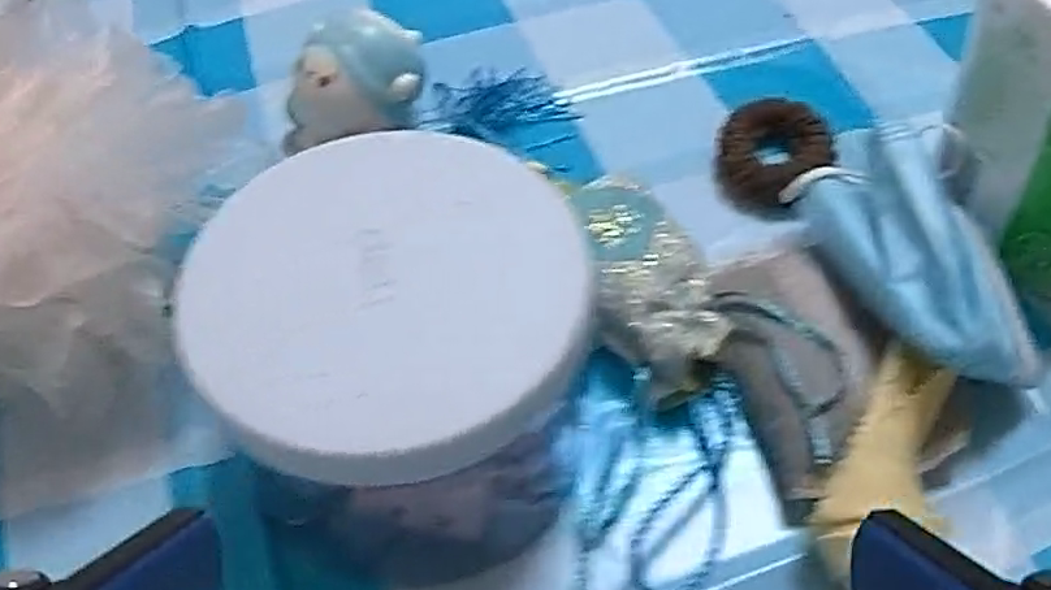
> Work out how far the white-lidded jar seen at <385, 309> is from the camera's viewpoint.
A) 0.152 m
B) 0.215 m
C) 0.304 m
B
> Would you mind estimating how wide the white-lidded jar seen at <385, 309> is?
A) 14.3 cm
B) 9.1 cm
B
